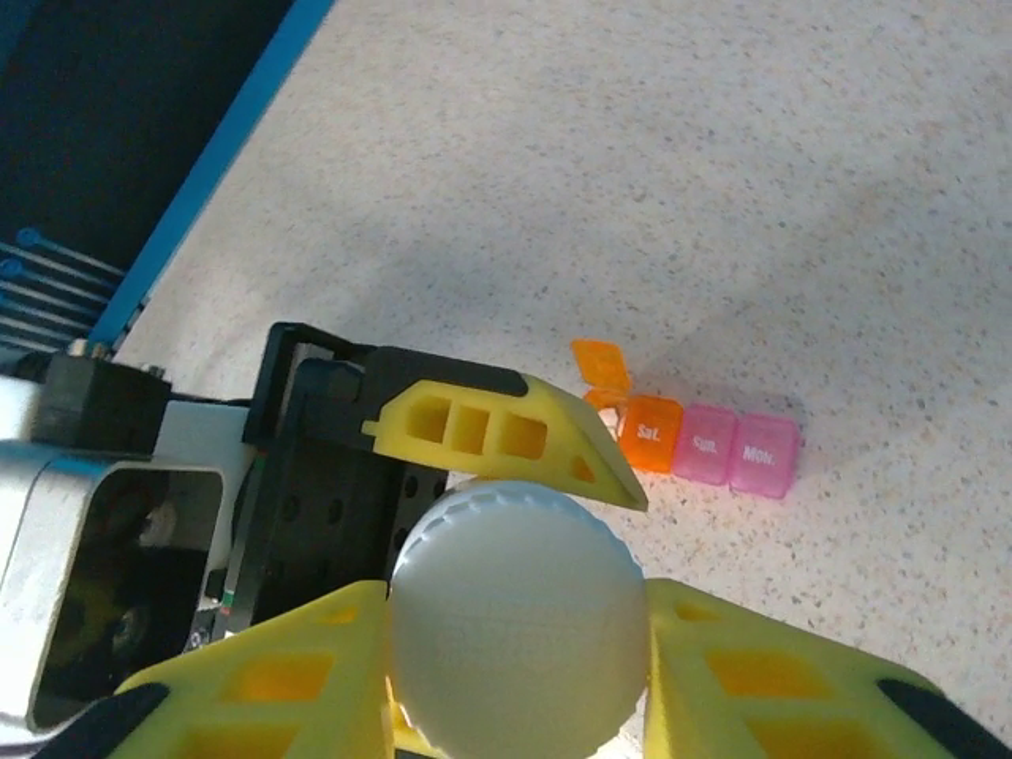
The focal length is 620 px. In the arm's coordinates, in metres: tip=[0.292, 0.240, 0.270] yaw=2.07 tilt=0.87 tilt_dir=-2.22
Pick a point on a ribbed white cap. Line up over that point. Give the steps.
Ribbed white cap: pixel (514, 609)
Going straight down, the gripper lands at: (517, 615)
Offset right in the picture ≈ 0.003 m
Offset up in the picture ≈ 0.002 m
Picture right, in the arm's axes = (cos(yaw), sin(yaw)) = (cos(2.07), sin(2.07)) = (-0.479, 0.878)
Picture up, in the arm's axes = (-sin(yaw), cos(yaw)) = (-0.878, -0.479)
Move = offset right × picture right + offset up × picture up = 0.003 × (-0.479, 0.878) + 0.002 × (-0.878, -0.479) = (-0.003, 0.002) m
Goal = tip + move = (0.292, 0.240) + (-0.003, 0.002) = (0.289, 0.242) m
Length of the move = √((-0.003)² + 0.002²) = 0.004 m
Lined up to begin with (within 0.02 m)? 0.004 < 0.02, so yes
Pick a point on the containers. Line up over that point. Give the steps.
Containers: pixel (706, 443)
Going straight down, the gripper lands at: (517, 615)
Offset right in the picture ≈ -0.005 m, ignoring height (the point only appears right of the landing spot because of the viewpoint)
Offset up in the picture ≈ 0.074 m
Picture right, in the arm's axes = (cos(yaw), sin(yaw)) = (cos(2.07), sin(2.07)) = (-0.479, 0.878)
Picture up, in the arm's axes = (-sin(yaw), cos(yaw)) = (-0.878, -0.479)
Move = offset right × picture right + offset up × picture up = -0.005 × (-0.479, 0.878) + 0.074 × (-0.878, -0.479) = (-0.063, -0.040) m
Goal = tip + move = (0.292, 0.240) + (-0.063, -0.040) = (0.229, 0.200) m
Length of the move = √((-0.063)² + (-0.040)²) = 0.075 m
Lined up to begin with (within 0.02 m)? 0.075 ≥ 0.02, so no
